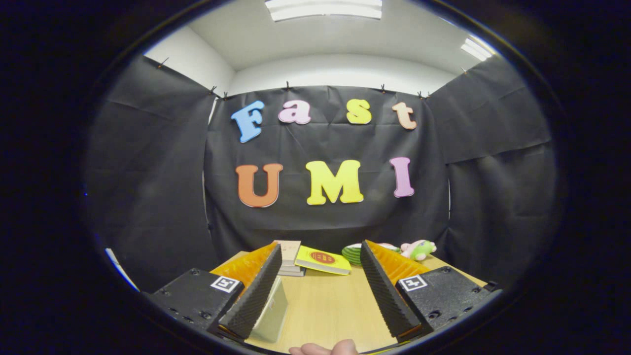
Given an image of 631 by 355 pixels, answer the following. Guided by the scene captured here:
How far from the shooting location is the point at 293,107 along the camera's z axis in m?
1.14

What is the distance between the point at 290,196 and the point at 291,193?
0.099ft

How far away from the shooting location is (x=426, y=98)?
3.620 feet

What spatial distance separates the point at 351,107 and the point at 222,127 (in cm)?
107.8

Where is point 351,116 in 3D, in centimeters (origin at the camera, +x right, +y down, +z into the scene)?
(22.9, -58.9, 111.8)

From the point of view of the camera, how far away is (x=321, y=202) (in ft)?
3.39

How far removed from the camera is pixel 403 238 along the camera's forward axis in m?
1.01

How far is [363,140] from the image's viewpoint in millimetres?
1098

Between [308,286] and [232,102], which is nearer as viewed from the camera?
[308,286]

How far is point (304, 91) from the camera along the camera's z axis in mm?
1145

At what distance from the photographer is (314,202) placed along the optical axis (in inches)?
40.66

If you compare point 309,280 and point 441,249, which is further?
point 441,249

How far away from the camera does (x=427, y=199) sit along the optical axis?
1.03 m

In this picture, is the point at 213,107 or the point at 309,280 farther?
the point at 213,107

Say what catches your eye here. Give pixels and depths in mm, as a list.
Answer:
- yellow book [323, 260]: 668 mm

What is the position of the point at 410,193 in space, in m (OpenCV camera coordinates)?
(0.640, 0.081, 1.037)

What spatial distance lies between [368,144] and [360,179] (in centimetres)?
30.7

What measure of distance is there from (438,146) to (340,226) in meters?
1.06
